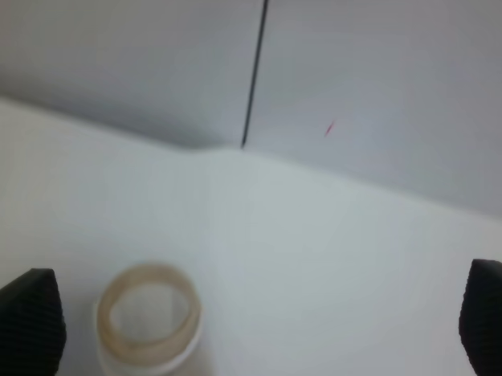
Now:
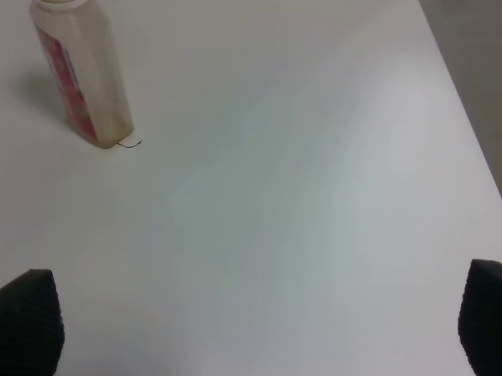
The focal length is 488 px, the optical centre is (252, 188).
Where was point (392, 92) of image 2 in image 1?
out of view
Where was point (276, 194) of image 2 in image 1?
out of view
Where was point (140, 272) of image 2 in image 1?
out of view
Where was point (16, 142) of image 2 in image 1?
out of view
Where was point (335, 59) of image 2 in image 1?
out of view
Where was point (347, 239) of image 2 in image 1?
out of view
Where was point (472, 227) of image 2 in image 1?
out of view
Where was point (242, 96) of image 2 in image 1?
out of view
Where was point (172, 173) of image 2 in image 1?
out of view
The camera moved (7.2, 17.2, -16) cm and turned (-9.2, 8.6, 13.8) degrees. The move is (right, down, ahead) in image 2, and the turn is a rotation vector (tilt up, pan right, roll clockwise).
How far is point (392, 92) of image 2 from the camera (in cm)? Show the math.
Same point in image 1: out of view, so can't triangulate
Depth ≈ 54.5 cm
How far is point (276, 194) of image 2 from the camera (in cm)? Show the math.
Same point in image 1: out of view, so can't triangulate
Depth ≈ 44.0 cm
